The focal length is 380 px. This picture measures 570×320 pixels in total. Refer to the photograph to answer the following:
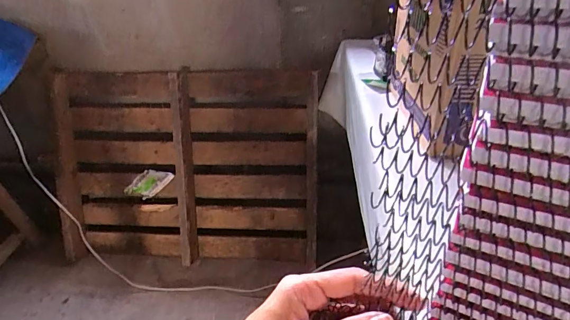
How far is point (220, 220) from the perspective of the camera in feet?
4.82

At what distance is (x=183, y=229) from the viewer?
1472mm

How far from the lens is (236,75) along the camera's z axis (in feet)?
4.35

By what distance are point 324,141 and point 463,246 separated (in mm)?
1276

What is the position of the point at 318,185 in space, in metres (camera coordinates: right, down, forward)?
(0.122, 0.093, 1.414)

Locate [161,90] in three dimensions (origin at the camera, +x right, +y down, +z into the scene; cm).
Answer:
(-44.5, -24.9, 137.0)

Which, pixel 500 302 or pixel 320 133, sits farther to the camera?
pixel 320 133

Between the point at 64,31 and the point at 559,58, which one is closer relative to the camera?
the point at 559,58

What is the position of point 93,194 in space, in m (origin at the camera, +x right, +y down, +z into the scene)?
(-0.742, 0.134, 1.483)

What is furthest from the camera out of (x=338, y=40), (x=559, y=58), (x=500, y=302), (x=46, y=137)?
(x=46, y=137)

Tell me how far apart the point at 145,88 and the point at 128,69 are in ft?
0.33

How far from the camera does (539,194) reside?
0.489 ft

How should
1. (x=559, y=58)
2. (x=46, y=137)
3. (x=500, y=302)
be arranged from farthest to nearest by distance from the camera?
(x=46, y=137), (x=500, y=302), (x=559, y=58)

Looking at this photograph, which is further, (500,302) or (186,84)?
(186,84)

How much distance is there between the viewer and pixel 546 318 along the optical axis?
17.2 centimetres

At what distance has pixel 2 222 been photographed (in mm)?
1354

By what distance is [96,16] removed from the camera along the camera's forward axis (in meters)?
1.32

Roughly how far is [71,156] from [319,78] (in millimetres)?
987

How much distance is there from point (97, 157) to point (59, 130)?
6.49 inches

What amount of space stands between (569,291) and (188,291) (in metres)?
1.35

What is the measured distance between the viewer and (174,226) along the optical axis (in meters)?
1.48

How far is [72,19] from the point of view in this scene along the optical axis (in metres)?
1.35

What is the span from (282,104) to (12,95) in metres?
0.98
